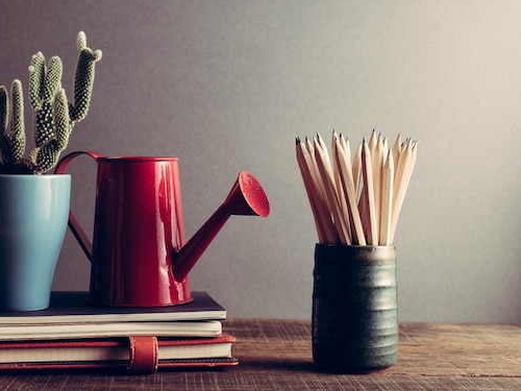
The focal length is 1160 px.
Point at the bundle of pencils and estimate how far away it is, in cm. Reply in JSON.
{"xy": [355, 187], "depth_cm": 91.4}
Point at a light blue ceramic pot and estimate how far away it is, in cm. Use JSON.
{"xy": [14, 236], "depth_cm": 90.9}
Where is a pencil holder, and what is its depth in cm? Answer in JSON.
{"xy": [354, 308], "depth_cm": 90.0}
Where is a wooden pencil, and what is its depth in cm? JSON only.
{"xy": [387, 200], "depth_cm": 91.4}
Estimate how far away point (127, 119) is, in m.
1.186
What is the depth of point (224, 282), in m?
1.194
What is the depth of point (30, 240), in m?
0.915
